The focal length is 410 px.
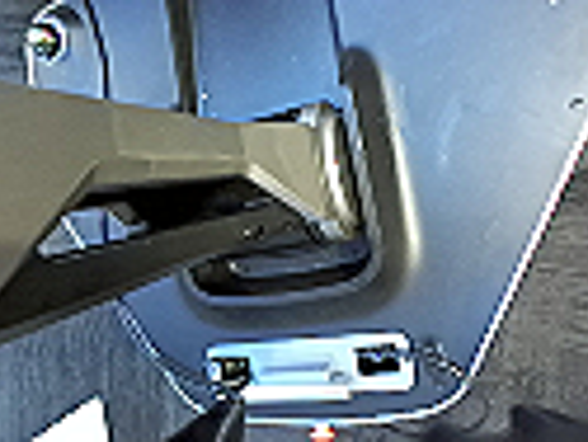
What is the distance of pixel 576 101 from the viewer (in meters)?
0.34

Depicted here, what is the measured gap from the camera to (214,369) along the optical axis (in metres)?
0.47

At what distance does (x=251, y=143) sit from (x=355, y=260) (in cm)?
21.6

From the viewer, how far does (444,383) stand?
15.18 inches

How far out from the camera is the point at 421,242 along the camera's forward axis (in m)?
0.39

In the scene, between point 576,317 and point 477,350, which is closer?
point 477,350

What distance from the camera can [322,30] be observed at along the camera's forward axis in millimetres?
449

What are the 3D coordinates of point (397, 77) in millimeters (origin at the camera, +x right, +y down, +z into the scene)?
(99, -137, 388)

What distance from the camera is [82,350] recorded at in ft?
3.50

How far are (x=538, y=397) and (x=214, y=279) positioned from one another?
0.54m

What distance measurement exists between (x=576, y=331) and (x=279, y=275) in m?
0.47

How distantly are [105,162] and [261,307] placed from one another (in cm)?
31.0

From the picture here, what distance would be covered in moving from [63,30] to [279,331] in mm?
464

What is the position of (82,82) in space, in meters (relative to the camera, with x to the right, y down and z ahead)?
(-0.269, -0.177, 0.532)

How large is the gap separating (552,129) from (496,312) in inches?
6.57

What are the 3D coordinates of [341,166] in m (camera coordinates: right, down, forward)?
(0.040, -0.046, 0.349)

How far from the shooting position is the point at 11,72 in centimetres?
94.8

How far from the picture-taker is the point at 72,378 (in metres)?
1.10

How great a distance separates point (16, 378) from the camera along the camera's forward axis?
118.6cm

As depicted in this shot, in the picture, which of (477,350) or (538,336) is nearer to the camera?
(477,350)

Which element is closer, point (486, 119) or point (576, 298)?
point (486, 119)
